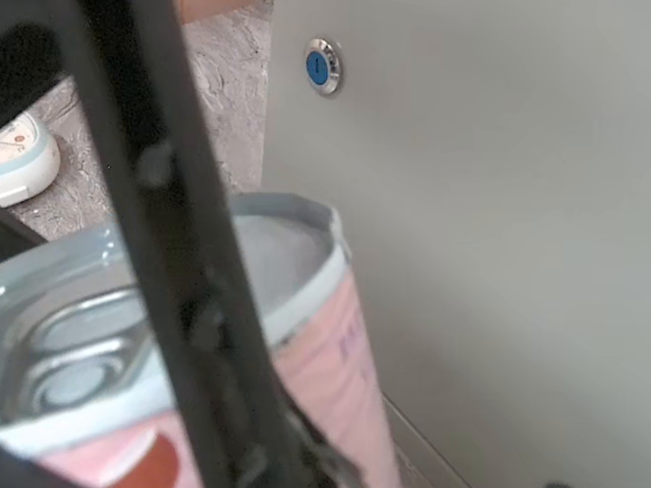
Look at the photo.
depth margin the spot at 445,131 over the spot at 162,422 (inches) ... 7.9
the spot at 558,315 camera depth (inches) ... 10.2
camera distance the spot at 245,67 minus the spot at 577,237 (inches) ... 15.5
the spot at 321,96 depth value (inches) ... 12.4
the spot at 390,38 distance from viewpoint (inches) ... 10.5
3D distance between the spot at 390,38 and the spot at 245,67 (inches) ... 15.5
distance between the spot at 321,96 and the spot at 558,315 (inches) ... 5.4
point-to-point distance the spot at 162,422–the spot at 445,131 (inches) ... 8.6
